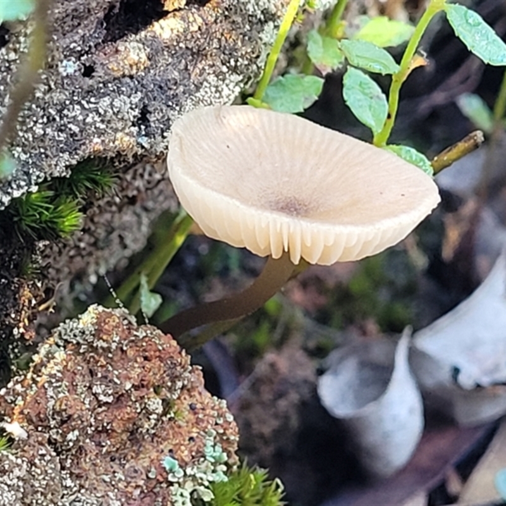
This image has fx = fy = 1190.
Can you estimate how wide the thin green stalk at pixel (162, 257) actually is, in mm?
Approx. 2 mm
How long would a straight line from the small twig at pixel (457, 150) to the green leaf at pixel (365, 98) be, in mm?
Approx. 14 mm
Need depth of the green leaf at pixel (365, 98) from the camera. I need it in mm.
Approx. 126 mm
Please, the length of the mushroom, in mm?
Approx. 27 mm
